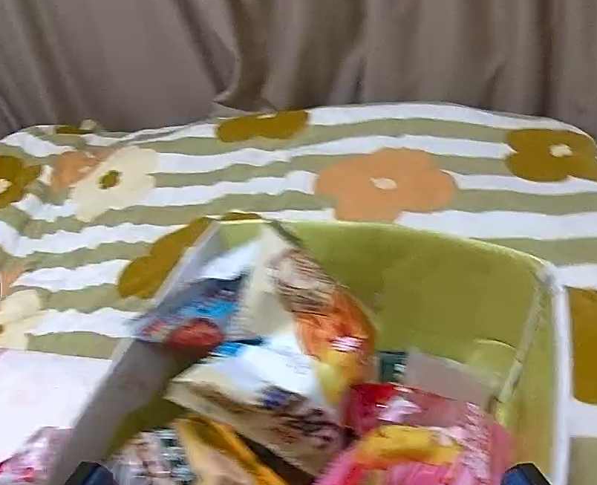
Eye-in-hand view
Prompt: What's the z-distance of the point at (586, 362) from the camera?
(a) 877 mm (b) 460 mm
Response: b

Prompt: From the viewpoint of this shot, is the point at (470, 173) under 2000 mm away?
(a) No (b) Yes
Response: b

Prompt: I'd like the distance from the camera to the point at (470, 76).
(a) 562 mm (b) 828 mm (c) 1793 mm (d) 1218 mm
Response: d

Prompt: depth of the point at (145, 171)
(a) 2047 mm (b) 6445 mm (c) 1153 mm (d) 3632 mm
Response: c

Prompt: Does the point at (59, 2) sit beyond the 2000 mm mark from the camera?
(a) Yes (b) No
Response: b

